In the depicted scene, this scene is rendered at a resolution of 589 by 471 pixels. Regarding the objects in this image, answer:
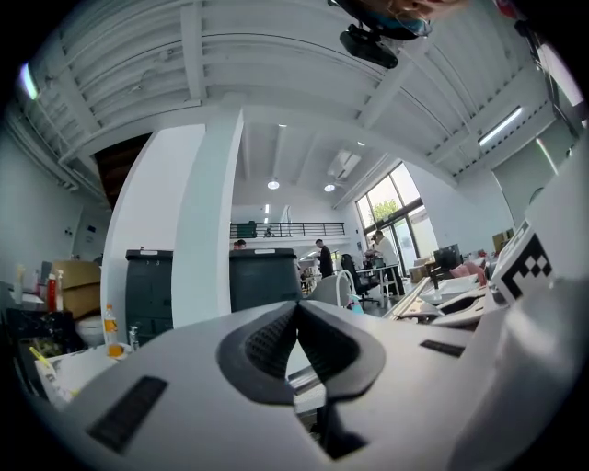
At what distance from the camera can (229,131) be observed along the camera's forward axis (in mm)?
766

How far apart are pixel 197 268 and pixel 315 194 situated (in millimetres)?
6735

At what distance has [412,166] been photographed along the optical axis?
356.4cm

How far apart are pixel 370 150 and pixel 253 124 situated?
4.366m

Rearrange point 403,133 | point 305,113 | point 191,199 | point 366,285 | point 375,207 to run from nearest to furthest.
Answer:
point 191,199 < point 305,113 < point 403,133 < point 366,285 < point 375,207

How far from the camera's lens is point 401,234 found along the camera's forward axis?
15.240 ft

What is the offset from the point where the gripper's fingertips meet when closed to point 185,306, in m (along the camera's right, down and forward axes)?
(-0.443, 0.234, 0.323)

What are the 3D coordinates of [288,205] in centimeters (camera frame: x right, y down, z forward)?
(-28.5, -133.8, 625.7)

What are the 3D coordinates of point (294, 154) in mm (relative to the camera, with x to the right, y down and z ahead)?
(-27, -3041, 4792)

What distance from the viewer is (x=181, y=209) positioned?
21.38 inches

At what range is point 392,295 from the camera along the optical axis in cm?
248.1

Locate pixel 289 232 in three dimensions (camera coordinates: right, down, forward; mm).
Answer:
(-235, -112, 6116)

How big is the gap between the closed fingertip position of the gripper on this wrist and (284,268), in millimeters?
817

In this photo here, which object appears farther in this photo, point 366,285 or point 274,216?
point 274,216

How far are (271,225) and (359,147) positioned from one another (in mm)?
4783

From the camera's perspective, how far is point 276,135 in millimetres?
4073

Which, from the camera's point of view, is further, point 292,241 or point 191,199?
point 292,241

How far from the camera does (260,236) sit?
5842 millimetres

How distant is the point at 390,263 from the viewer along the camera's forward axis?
8.142 feet

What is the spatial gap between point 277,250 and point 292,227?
17.534 feet

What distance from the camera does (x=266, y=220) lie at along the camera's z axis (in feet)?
19.797

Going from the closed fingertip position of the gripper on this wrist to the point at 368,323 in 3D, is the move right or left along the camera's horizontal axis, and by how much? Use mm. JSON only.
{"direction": "right", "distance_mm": 34}

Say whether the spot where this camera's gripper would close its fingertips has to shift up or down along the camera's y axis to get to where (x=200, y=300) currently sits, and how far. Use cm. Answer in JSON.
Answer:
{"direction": "down", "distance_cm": 20.7}

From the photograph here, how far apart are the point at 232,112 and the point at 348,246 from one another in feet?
21.763

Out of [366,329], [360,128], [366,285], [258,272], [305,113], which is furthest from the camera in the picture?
[366,285]

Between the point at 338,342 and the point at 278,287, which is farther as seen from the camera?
the point at 278,287

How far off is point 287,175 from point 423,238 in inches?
231.78
